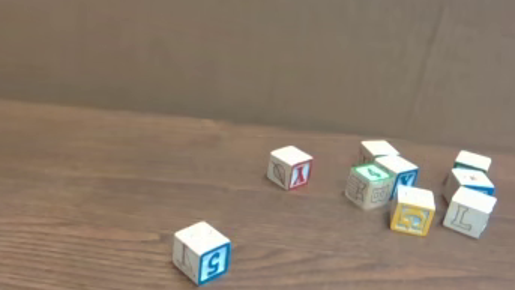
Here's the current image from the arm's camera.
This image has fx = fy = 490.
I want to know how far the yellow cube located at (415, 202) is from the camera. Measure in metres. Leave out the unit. 0.415
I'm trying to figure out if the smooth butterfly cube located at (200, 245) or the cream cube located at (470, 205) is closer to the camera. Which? smooth butterfly cube
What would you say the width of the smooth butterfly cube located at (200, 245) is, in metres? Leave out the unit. 0.045
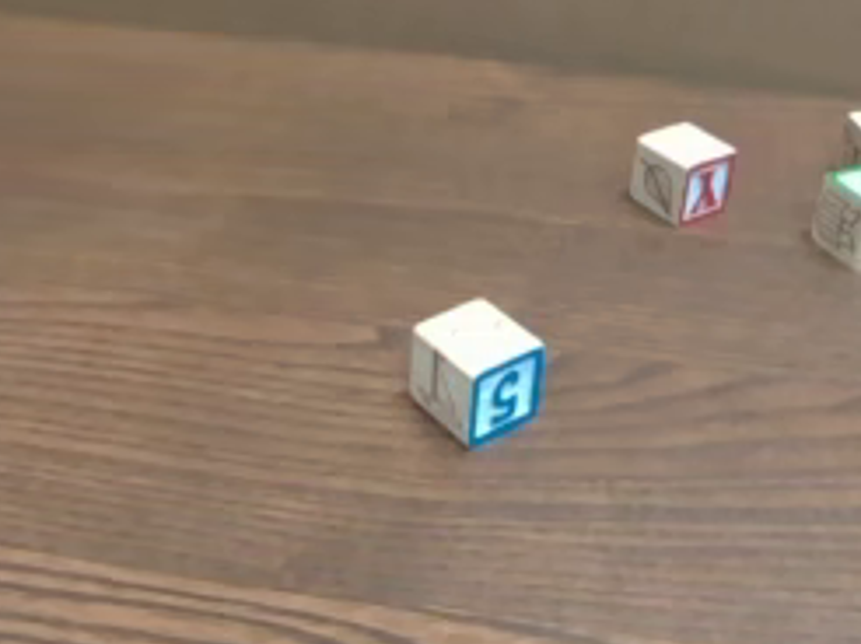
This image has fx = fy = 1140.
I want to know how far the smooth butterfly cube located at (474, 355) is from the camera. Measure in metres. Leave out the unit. 0.349
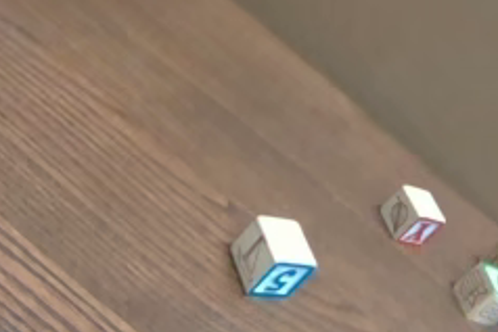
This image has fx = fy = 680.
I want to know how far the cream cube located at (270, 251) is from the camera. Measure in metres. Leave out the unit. 0.347
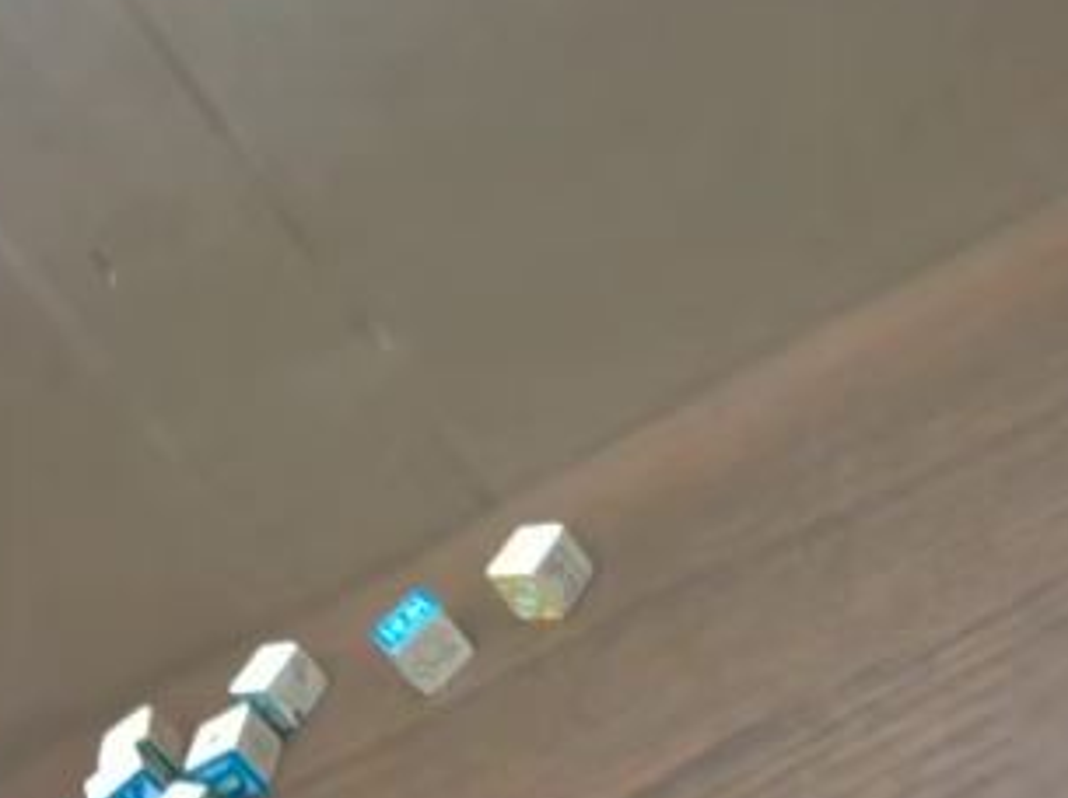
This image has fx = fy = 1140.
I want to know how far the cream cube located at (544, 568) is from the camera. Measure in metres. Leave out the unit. 0.501
